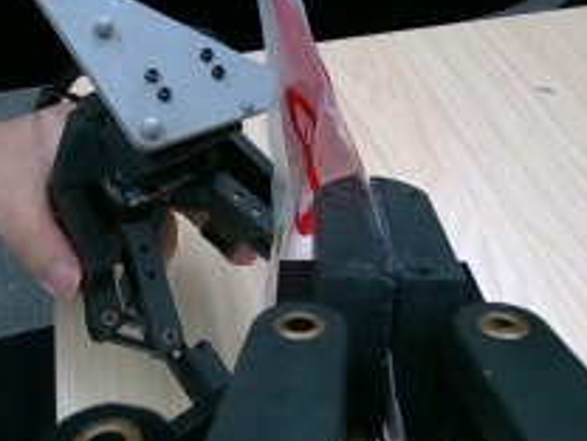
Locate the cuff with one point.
I can't spot any cuff.
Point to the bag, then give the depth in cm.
column 300, row 89, 13 cm
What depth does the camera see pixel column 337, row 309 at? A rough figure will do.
Somewhere near 8 cm.
